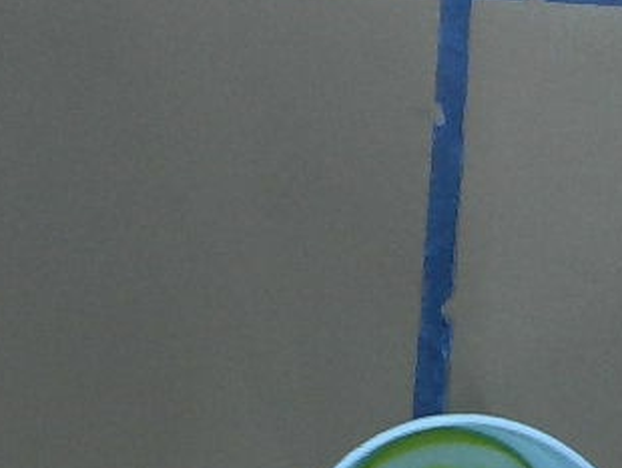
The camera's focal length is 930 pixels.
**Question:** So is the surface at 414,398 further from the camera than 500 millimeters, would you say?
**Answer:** No.

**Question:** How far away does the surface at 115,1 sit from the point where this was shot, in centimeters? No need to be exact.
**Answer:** Around 29 centimeters.

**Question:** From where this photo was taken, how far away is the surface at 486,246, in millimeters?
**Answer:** Around 276 millimeters.

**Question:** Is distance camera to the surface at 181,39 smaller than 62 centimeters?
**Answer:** Yes.

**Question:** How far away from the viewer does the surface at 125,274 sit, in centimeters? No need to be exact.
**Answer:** Around 28 centimeters.

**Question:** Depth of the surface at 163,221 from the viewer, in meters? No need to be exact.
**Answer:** Around 0.28 meters.

